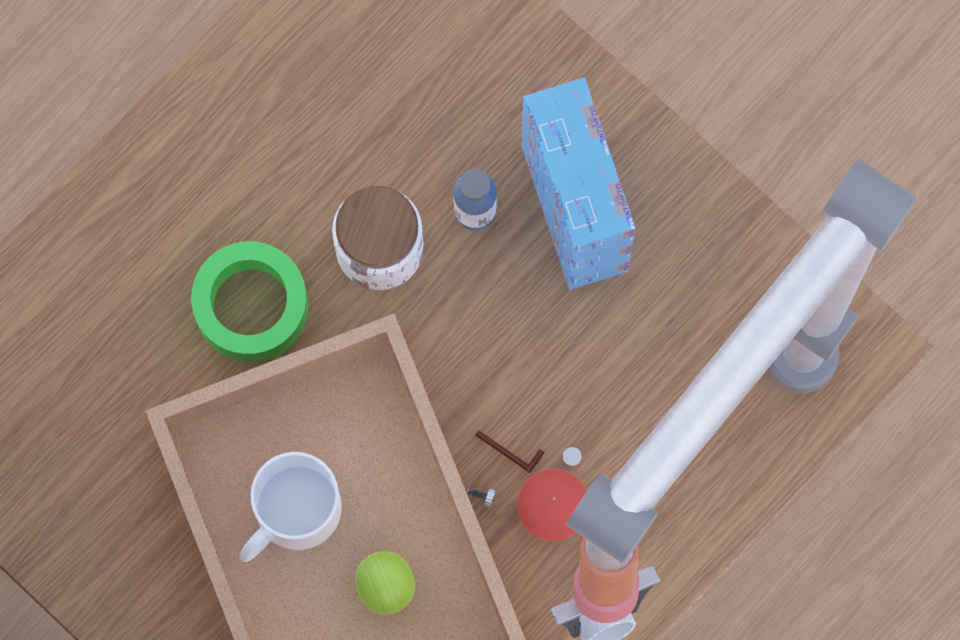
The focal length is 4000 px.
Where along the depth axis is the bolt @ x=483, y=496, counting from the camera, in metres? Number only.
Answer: 3.93
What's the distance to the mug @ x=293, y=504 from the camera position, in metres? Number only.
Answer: 3.94
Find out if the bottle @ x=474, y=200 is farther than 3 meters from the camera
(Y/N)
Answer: Y
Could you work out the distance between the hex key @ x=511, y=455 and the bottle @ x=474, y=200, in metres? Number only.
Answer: 0.26
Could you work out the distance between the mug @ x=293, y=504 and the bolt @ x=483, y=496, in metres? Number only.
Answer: 0.19
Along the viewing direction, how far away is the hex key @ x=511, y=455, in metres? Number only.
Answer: 3.95
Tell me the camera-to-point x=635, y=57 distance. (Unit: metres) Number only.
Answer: 5.01
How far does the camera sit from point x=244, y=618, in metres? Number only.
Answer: 3.92
